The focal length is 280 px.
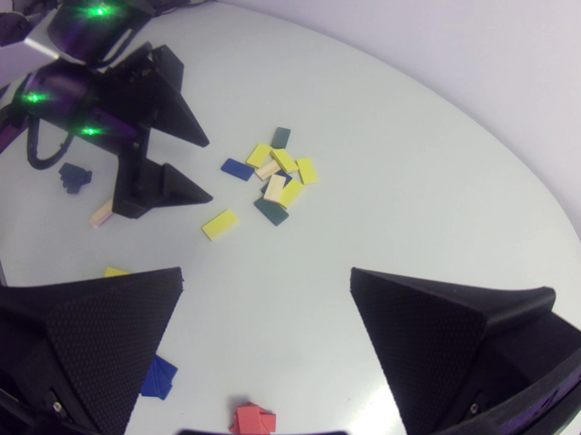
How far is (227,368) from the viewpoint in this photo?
0.238m

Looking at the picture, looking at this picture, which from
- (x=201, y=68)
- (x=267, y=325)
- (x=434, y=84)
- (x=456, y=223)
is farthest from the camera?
(x=434, y=84)

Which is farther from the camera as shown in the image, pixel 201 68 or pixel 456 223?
pixel 201 68

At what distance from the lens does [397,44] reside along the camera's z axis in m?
0.480

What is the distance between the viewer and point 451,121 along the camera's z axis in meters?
0.481

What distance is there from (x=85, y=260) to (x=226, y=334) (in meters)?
0.232

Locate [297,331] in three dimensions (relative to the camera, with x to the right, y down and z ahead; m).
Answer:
(0.009, 0.127, 0.290)

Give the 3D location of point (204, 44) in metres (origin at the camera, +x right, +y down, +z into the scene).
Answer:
(-0.183, -0.379, 0.499)

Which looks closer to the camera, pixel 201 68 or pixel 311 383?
pixel 311 383

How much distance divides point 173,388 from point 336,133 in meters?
0.421

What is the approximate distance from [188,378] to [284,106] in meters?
0.423

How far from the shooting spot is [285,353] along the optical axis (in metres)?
0.264

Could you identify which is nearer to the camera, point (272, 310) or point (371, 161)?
point (272, 310)

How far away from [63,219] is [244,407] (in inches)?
16.39

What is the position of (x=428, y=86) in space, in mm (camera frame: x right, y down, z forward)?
(317, -288, 516)

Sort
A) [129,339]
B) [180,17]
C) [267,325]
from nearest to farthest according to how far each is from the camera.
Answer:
[129,339] < [267,325] < [180,17]

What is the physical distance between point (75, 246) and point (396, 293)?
43.3cm

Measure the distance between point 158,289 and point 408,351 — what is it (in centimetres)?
8.6

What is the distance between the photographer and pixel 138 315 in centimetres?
7.4

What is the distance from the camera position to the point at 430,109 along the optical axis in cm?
48.4

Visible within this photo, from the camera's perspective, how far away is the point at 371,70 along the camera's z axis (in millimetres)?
502

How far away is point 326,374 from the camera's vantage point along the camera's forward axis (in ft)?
0.805

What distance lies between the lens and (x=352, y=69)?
1.629ft
